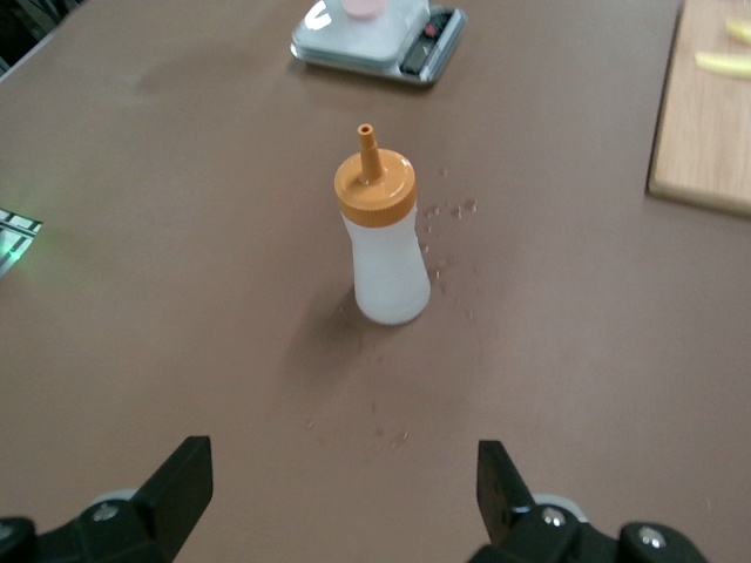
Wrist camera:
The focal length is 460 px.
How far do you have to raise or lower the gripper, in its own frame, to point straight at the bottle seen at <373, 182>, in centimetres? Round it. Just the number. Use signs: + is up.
11
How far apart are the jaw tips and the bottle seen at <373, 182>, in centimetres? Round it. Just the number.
18
